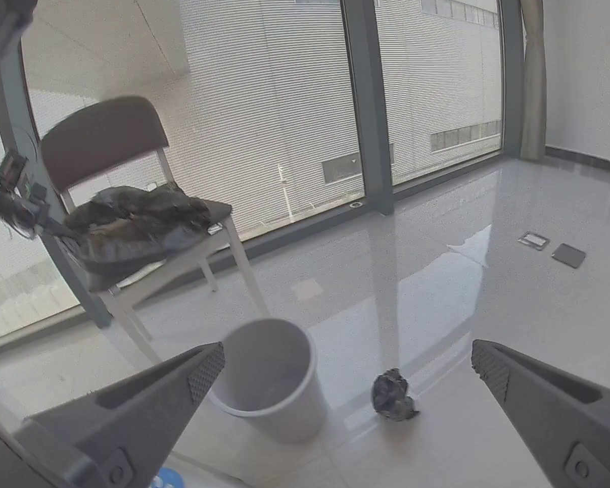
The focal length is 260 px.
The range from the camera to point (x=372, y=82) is 100.3 centimetres.
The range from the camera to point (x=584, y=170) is 126.8 centimetres.
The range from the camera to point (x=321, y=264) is 110.4 centimetres.
